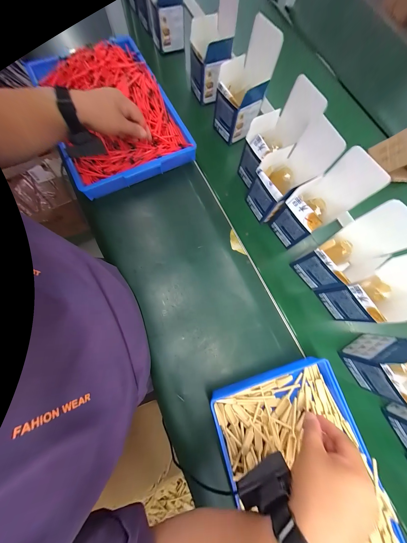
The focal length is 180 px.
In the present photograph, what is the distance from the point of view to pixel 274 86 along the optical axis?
405mm

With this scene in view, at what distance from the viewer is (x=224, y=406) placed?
0.316 m

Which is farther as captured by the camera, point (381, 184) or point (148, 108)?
point (148, 108)

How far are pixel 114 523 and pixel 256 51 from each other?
2.793 ft

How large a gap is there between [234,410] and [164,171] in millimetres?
540

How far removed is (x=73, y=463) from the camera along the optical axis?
16.5 centimetres

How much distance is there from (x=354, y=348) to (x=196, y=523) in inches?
14.95

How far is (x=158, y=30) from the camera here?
0.459 meters

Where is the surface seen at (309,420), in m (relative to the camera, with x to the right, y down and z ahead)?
(0.159, 0.223, 0.262)

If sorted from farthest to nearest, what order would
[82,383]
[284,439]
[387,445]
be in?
1. [387,445]
2. [284,439]
3. [82,383]

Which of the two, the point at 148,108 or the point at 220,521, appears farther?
the point at 148,108

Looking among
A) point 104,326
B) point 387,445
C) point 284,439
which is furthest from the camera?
point 387,445

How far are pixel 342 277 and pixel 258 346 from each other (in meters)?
0.202

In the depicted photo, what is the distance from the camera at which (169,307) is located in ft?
1.242

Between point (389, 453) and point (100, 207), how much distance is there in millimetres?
832

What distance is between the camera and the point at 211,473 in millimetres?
314

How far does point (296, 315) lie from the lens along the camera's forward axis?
1.549 ft

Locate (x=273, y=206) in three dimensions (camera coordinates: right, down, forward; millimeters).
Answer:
(147, -137, 370)

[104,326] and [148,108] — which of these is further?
[148,108]

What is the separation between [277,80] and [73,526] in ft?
2.436

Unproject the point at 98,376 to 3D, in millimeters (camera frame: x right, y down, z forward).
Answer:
(-134, 133, 223)

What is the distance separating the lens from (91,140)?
35.8 centimetres

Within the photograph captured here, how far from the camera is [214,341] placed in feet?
1.210
